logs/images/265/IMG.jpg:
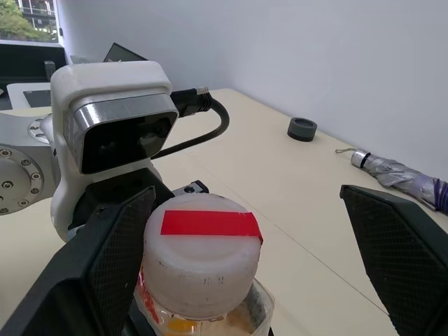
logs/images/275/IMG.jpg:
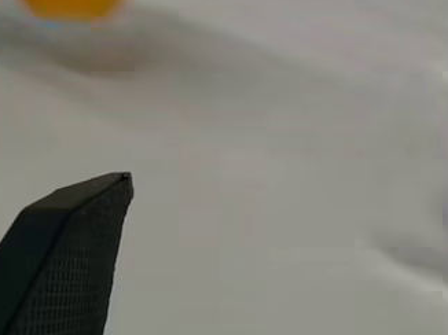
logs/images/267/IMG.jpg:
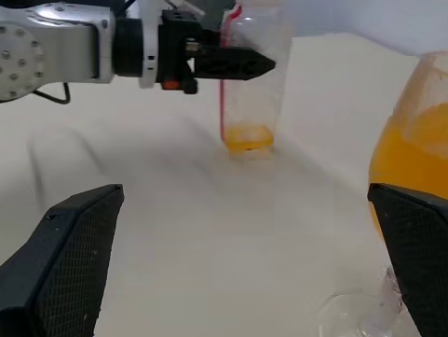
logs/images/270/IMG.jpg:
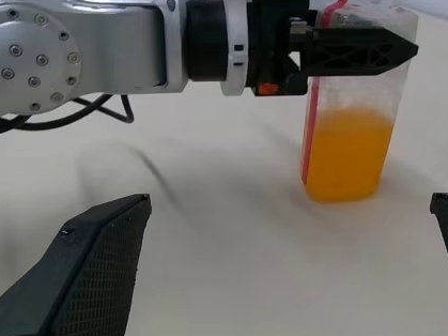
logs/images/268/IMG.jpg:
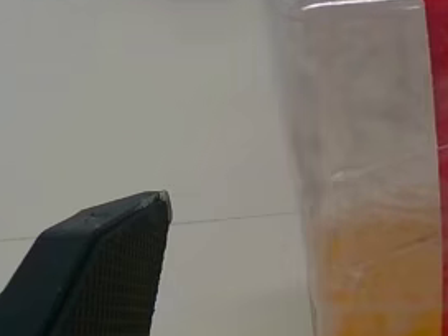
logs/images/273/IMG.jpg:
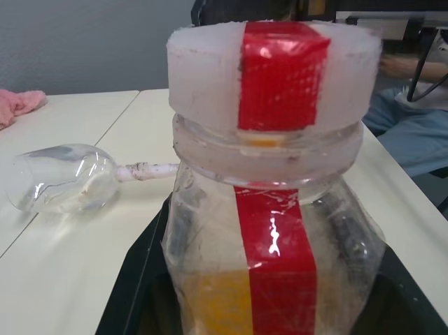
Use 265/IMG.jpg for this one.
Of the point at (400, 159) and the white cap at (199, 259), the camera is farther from the point at (400, 159).
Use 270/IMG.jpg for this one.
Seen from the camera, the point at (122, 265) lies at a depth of 8.4 cm.
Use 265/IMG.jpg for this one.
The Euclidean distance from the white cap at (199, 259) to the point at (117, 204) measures 2.9 cm.
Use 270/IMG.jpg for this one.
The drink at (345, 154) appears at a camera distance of 29.1 cm.
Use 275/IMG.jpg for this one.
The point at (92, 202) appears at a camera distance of 8.2 cm.
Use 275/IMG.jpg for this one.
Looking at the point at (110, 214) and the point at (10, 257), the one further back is the point at (110, 214).
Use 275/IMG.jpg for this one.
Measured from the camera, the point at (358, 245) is 21.9 cm away.
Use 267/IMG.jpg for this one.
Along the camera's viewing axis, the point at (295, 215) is 32.3 cm out.
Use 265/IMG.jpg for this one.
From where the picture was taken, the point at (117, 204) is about 7.7 cm away.
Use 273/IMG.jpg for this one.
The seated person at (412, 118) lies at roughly 90.0 cm from the camera.
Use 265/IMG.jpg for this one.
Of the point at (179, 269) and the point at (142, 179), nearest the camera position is the point at (179, 269).
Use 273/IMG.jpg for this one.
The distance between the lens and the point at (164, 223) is 7.2 cm.
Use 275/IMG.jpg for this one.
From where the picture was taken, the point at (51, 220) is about 7.4 cm away.
